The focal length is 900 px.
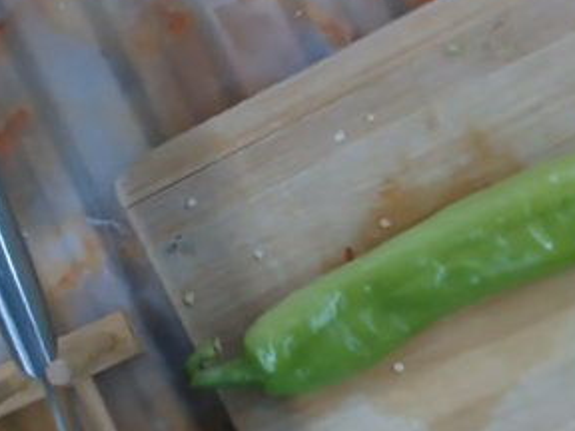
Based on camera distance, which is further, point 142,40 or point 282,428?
point 142,40

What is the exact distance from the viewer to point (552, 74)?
395 mm

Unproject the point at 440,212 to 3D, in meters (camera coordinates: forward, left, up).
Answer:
(0.377, -0.062, 0.001)

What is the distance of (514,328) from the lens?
15.32 inches

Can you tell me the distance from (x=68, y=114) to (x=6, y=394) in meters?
0.131

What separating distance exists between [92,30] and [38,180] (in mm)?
73

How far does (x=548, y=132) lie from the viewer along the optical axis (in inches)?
15.50

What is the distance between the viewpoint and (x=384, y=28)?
0.397 m

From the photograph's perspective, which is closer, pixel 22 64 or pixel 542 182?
pixel 542 182

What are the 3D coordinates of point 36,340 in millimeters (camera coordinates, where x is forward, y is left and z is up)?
(310, 88, -44)

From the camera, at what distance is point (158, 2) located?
41.4 centimetres

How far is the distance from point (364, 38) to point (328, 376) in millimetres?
144

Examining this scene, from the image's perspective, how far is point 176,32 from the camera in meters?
0.413

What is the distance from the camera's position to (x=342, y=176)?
393 mm

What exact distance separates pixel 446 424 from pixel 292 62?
0.563ft

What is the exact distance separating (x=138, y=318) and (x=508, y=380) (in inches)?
6.41

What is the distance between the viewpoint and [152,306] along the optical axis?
1.337ft

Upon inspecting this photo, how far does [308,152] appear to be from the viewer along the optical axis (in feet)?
1.293

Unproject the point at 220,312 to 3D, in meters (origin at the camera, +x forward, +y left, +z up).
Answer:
(0.391, 0.029, -0.042)

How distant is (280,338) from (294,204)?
0.062 m
